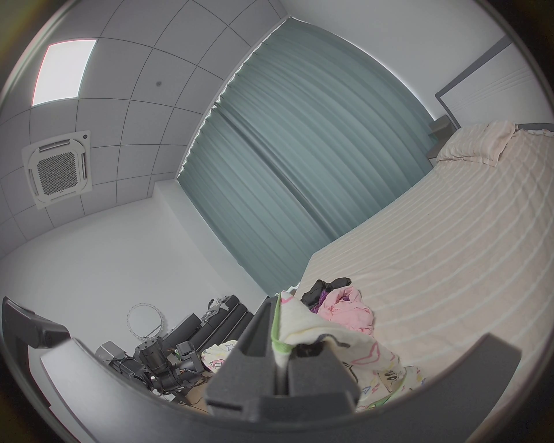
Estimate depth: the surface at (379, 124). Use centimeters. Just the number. 115.8
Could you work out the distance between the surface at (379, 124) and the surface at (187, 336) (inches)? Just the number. 124.8
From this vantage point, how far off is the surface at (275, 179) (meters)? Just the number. 1.796
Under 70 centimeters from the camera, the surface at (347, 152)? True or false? False
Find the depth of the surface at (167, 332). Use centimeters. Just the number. 143.5
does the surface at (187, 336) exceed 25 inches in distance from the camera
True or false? True
